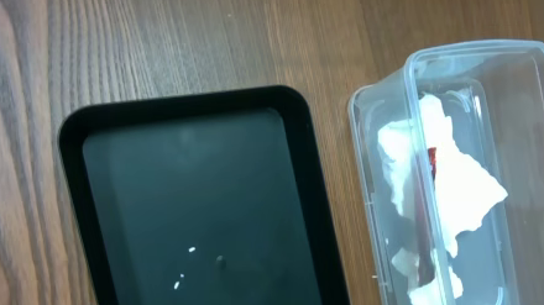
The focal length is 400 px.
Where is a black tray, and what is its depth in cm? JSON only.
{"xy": [194, 172], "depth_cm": 34.0}
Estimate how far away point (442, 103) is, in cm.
45.5
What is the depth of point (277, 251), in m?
0.37
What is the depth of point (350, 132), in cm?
41.0
